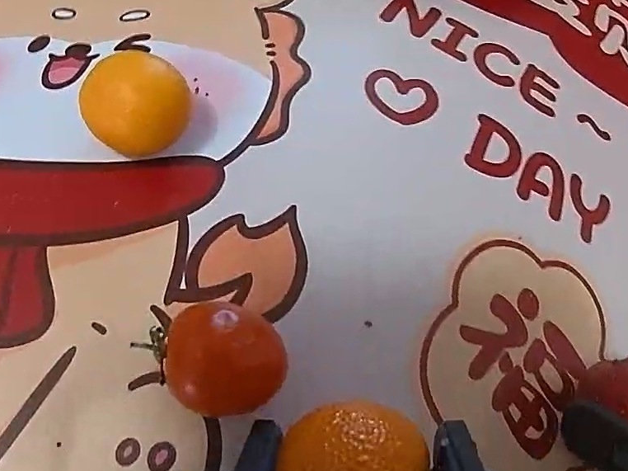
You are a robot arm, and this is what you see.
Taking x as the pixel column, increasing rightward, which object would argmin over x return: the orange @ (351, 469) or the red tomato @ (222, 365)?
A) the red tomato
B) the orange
A
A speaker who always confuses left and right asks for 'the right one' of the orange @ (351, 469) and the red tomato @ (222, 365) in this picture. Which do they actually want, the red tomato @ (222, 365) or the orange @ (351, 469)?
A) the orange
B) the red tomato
B
